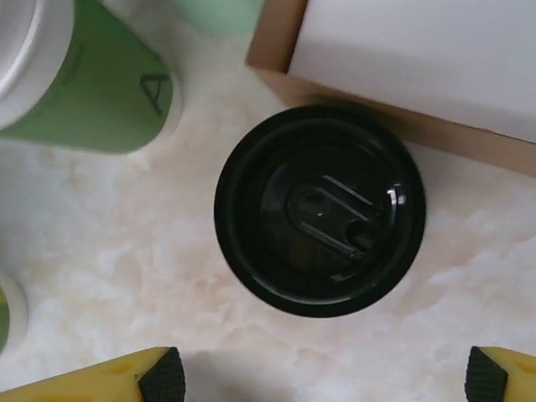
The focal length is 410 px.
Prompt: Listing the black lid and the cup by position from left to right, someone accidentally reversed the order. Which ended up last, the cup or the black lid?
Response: The cup

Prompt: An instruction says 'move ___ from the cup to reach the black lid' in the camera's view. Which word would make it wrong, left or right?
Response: Left

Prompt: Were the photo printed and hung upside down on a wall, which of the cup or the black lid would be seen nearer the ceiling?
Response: The black lid

